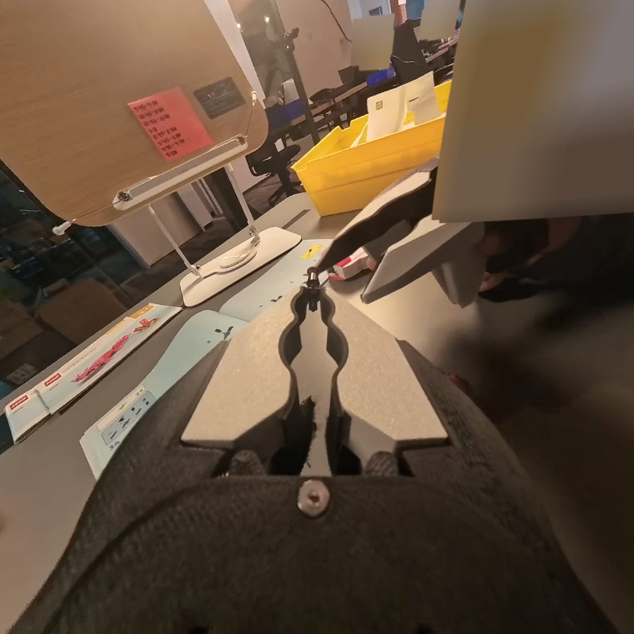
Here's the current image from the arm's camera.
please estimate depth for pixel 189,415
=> 2.7 inches.
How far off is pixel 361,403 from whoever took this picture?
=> 2.9 inches.
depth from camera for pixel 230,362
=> 3.4 inches.
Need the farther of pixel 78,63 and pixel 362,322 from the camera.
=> Pixel 78,63.
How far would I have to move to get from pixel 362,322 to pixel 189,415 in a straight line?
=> 2.7 inches.
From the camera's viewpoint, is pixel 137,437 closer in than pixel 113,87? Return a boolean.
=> True
